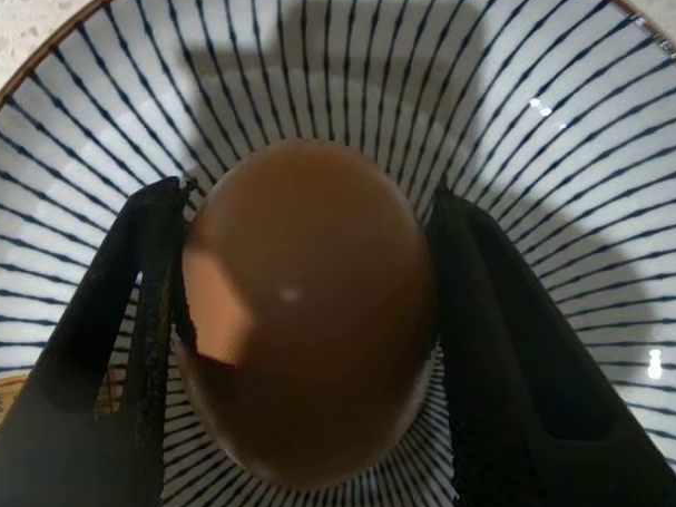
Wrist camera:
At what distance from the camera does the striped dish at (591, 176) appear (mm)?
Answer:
Approximately 177 millimetres.
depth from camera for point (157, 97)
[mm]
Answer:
Approximately 151 millimetres.
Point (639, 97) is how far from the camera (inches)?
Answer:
Approximately 6.6 inches.
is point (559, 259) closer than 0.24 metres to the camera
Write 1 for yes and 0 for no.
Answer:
1
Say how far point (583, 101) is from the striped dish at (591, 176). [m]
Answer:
Approximately 0.018 metres.
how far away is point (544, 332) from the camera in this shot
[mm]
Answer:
Approximately 100 millimetres.
